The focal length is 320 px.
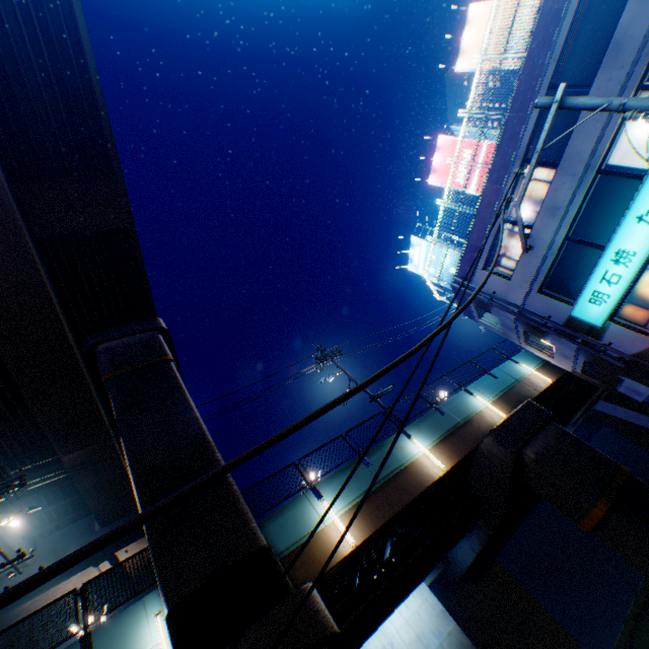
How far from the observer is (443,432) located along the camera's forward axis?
1537cm

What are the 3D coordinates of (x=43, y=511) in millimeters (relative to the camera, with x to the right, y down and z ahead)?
(-18658, 12405, 21516)

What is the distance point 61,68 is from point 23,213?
20.0 ft

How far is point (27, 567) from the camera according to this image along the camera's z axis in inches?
837

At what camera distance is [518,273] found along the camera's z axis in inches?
645

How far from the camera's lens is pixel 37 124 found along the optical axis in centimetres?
1339

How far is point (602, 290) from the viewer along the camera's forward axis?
13758mm

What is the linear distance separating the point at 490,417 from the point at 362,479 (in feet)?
25.6

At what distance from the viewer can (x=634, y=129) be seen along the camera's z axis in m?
12.2

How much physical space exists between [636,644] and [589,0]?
1230 inches

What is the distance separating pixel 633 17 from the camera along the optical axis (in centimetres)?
1112

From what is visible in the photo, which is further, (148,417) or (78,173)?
(78,173)

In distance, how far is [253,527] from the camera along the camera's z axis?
10688mm

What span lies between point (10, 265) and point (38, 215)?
2.50 m

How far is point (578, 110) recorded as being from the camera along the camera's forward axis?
5.74 metres

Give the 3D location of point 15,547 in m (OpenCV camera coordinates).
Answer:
(-19.24, 13.87, 20.22)

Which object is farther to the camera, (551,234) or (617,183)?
(551,234)

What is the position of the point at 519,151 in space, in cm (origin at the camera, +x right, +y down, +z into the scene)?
(897, -794, 1491)

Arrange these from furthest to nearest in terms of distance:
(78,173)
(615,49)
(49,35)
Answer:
(78,173) → (49,35) → (615,49)

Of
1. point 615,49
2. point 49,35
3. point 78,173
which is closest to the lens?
point 615,49

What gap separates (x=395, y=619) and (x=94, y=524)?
21.6 m

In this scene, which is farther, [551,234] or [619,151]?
[551,234]

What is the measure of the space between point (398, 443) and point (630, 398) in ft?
38.3
